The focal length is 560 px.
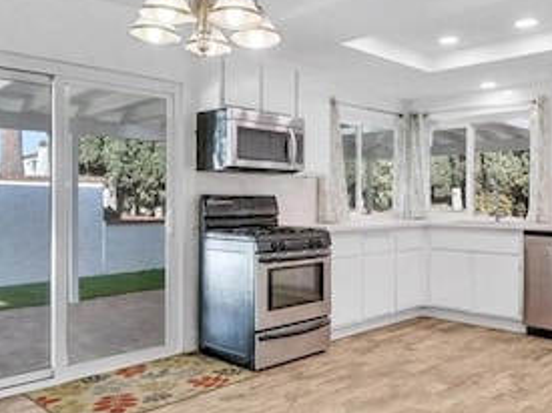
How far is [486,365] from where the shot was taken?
396 centimetres

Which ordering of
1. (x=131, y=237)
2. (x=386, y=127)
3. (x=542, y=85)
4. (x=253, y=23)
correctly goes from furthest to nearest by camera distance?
(x=386, y=127) > (x=542, y=85) > (x=131, y=237) > (x=253, y=23)

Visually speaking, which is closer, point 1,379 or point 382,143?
point 1,379

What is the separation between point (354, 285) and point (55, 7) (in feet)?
10.2

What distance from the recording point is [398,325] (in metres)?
5.26

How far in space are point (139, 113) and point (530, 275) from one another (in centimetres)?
349

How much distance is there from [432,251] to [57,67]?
3.78 m

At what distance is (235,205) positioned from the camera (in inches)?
178

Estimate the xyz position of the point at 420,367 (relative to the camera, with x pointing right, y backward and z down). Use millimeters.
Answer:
(1011, -3927, 1118)

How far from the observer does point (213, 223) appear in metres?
4.38

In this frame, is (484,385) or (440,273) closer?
(484,385)

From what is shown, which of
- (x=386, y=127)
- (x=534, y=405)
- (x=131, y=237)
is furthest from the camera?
(x=386, y=127)

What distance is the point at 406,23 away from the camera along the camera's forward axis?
3.67 meters

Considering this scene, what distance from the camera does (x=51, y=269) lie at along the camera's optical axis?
362 centimetres

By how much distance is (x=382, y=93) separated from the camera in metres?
5.91

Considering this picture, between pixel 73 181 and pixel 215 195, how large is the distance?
1138 millimetres

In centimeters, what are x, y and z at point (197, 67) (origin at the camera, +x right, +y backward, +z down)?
(-59, -430, -108)

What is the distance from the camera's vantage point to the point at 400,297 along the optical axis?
5301 mm

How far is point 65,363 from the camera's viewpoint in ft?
12.0

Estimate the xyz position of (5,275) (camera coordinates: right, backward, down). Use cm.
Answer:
(-164, -346, 41)

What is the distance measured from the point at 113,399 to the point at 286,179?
2.48 m

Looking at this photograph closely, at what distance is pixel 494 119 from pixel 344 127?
156 cm

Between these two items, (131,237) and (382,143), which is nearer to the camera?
(131,237)
